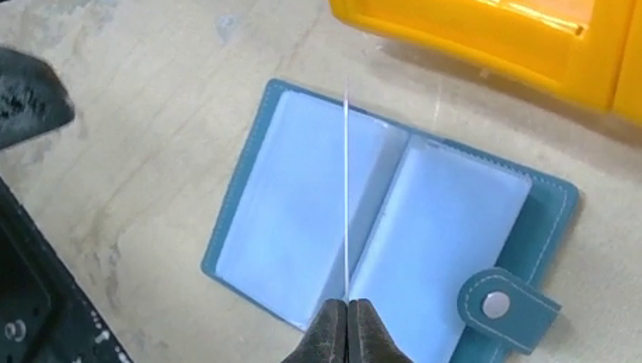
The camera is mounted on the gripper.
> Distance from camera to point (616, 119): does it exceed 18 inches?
no
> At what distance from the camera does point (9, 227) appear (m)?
0.410 meters
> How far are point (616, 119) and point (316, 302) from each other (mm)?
139 millimeters
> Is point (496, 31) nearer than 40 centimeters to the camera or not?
yes
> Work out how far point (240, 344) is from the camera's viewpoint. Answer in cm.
29.7 centimeters
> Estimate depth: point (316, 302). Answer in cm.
26.2 centimeters
